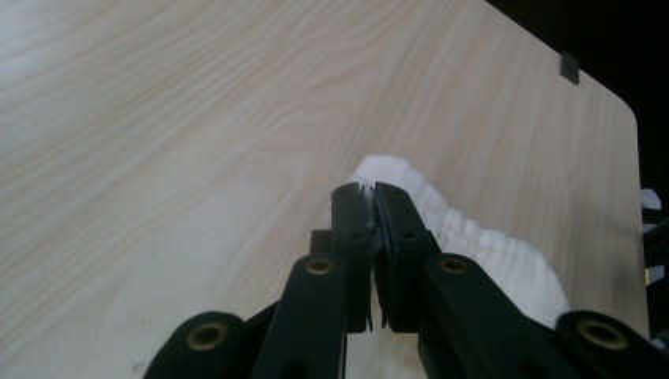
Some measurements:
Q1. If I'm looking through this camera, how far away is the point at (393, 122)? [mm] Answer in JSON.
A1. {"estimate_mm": 222}

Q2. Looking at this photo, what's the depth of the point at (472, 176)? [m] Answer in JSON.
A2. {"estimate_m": 0.223}

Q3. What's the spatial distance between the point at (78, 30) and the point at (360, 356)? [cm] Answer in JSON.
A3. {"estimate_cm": 21.0}

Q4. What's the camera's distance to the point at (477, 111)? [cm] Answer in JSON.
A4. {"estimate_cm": 25.8}

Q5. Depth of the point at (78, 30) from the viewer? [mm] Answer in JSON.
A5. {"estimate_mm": 174}

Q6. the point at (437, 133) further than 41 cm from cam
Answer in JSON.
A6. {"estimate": false}

